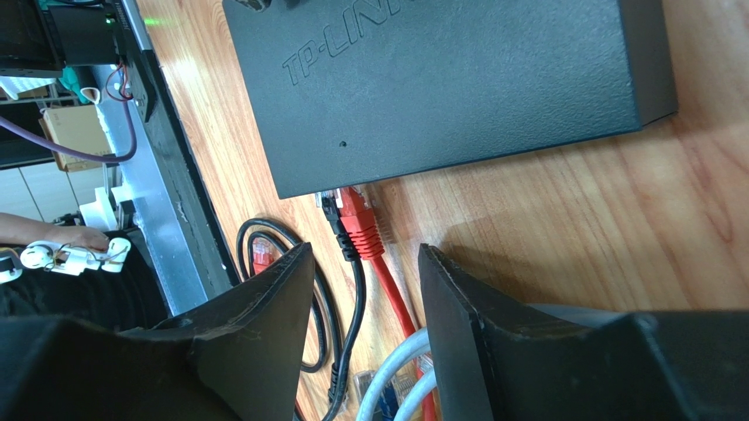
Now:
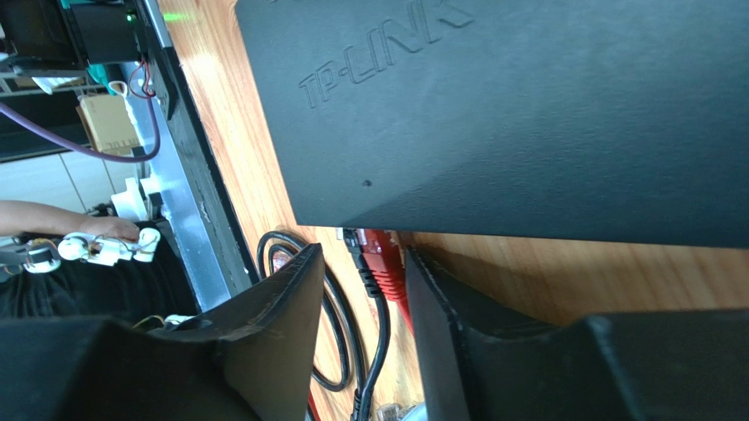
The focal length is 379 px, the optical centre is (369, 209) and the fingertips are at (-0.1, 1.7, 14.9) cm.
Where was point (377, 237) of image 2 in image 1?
[353, 201]
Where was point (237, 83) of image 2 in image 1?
[219, 79]
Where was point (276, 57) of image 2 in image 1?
[261, 42]
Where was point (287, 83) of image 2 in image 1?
[272, 65]
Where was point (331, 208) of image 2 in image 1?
[310, 173]
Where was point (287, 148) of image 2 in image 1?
[270, 125]
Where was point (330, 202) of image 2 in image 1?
[309, 167]
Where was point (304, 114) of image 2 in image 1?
[287, 91]
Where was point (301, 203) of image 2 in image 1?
[282, 175]
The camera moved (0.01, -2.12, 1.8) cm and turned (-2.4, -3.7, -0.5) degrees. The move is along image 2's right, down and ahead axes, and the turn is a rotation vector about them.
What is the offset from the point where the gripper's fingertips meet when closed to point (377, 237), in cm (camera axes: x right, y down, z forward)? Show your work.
In image 1: (353, 201)
Lens distortion: small
Corrected for the turn = (353, 201) rotated by (2.4, 3.7, 0.5) degrees = (378, 185)
Shift in y = 185 - 237 = -52 px
Pixels from centre = 185 - 209 = -24 px
Depth = (focal length × move down - pixels from centre × move ahead) / shift = (379 × (-2.12) - (-24) × 1.8) / (-52) = (-803.48 - (-43.2)) / (-52) = -760.28 / (-52) = 14.6 cm
Right of the camera = (x - centre x) × depth / focal length = (377 - 369) × 14.6 / 379 = 0.3 cm
Down from the camera = (y - centre y) × depth / focal length = (237 - 209) × 14.6 / 379 = 1.1 cm
Offset = (right, down, depth) - fingertips = (0.3, 1.1, 14.6) - (-0.1, 1.7, 14.9) = (0.4, -0.6, -0.3) cm
If I closed now, would that point be between the fingertips? yes
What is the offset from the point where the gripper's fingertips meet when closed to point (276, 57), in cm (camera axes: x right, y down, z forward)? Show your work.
In image 1: (261, 42)
Lens distortion: small
Corrected for the turn = (261, 42) rotated by (2.4, 3.7, 0.5) degrees = (287, 25)
Shift in y = 25 - 57 = -32 px
Pixels from centre = 25 - 209 = -184 px
Depth = (focal length × move down - pixels from centre × move ahead) / shift = (379 × (-2.12) - (-184) × 1.8) / (-32) = (-803.48 - (-331.2)) / (-32) = -472.28 / (-32) = 14.8 cm
Right of the camera = (x - centre x) × depth / focal length = (276 - 369) × 14.8 / 379 = -3.6 cm
Down from the camera = (y - centre y) × depth / focal length = (57 - 209) × 14.8 / 379 = -5.9 cm
Offset = (right, down, depth) - fingertips = (-3.6, -5.9, 14.8) - (-0.1, 1.7, 14.9) = (-3.5, -7.6, -0.1) cm
If I closed now, would that point be between the fingertips? no
